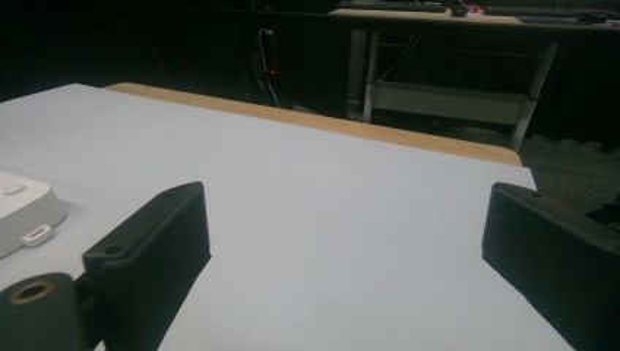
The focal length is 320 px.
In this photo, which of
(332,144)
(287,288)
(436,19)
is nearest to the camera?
(287,288)

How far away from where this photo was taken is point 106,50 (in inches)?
52.36

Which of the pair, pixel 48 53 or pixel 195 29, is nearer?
pixel 48 53

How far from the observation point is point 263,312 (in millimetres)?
218

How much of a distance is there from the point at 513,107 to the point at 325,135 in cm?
145.8

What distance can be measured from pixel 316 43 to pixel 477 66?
968 mm

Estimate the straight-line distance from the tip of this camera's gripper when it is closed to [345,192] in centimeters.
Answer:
23.4

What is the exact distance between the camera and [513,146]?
1.568 m

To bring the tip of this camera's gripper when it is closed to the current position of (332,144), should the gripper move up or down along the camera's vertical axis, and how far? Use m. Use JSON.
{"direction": "up", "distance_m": 0.053}

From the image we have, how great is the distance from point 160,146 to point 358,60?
1.658 metres

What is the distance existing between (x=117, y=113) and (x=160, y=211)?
20.87 inches

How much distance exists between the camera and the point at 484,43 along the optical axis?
1.807 m

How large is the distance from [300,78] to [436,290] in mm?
1964

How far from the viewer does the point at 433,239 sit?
0.286 m

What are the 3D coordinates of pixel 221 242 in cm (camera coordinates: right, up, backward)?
(-7.6, -5.7, -27.5)

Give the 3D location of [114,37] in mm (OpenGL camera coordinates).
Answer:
(-831, 597, -1350)

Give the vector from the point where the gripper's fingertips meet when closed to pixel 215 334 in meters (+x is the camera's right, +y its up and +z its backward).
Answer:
(-0.069, -0.094, -0.092)

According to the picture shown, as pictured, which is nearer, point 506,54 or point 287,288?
point 287,288

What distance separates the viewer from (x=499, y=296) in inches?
9.25

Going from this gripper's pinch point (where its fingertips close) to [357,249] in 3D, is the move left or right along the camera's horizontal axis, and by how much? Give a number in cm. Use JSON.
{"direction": "right", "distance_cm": 3.3}

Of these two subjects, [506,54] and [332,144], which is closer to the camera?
[332,144]

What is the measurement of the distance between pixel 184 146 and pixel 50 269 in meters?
0.214

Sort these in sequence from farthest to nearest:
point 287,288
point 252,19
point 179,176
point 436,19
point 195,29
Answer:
point 195,29 > point 252,19 > point 436,19 > point 179,176 > point 287,288

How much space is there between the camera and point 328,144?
442 mm

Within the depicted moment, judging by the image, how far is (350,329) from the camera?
0.688ft

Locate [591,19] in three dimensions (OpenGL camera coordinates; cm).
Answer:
(91.7, 50.8, -102.5)

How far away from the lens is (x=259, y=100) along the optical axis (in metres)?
2.054
